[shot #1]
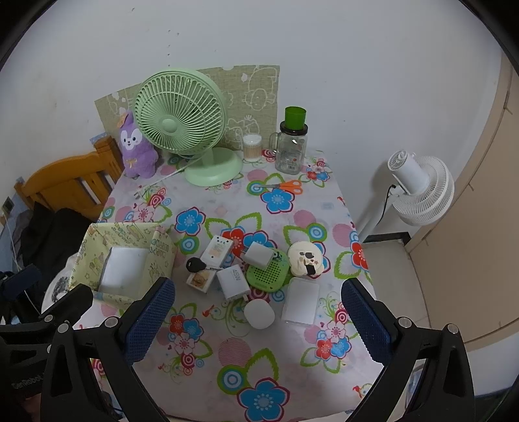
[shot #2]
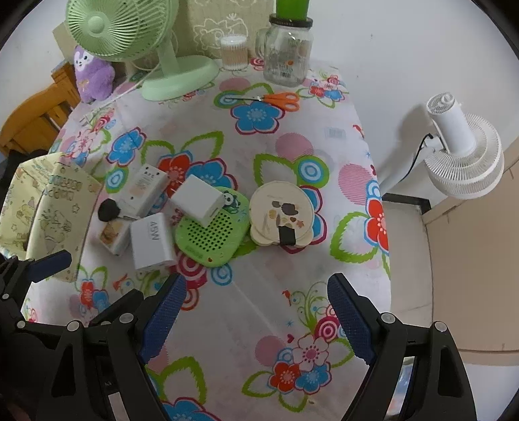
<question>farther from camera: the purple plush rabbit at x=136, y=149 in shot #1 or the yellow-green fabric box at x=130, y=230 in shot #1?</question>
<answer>purple plush rabbit</answer>
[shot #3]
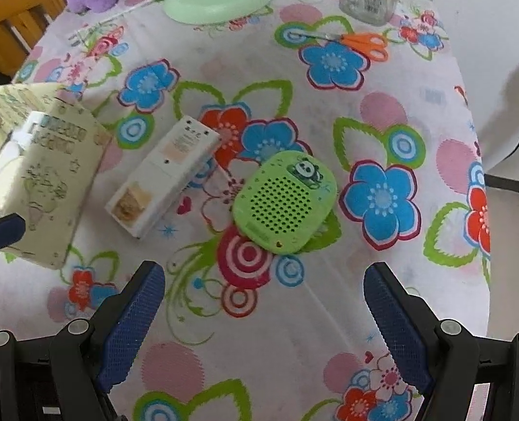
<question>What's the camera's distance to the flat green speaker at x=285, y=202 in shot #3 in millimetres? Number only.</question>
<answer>255</answer>
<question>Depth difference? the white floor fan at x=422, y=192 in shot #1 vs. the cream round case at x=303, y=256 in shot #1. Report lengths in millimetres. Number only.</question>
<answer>139</answer>
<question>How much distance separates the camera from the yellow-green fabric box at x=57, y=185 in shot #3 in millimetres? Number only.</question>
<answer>226</answer>
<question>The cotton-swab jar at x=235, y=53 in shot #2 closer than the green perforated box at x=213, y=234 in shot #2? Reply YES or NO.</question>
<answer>NO</answer>
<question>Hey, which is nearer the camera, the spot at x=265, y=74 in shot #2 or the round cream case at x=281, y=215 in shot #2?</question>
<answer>round cream case at x=281, y=215 in shot #2</answer>
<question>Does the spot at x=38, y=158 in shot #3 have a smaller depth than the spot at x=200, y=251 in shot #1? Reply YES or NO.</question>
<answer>YES</answer>
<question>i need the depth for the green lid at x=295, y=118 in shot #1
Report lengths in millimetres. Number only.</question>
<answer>427</answer>
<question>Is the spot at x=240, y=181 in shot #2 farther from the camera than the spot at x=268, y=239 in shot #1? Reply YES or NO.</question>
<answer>NO</answer>
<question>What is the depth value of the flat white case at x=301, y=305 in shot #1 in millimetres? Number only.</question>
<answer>314</answer>
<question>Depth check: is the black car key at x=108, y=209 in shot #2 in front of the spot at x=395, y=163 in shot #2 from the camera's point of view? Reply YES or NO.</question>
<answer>YES</answer>
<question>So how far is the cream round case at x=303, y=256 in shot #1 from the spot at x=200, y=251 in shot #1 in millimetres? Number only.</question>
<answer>215</answer>
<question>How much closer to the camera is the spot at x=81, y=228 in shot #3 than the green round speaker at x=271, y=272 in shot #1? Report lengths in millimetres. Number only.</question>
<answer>109</answer>
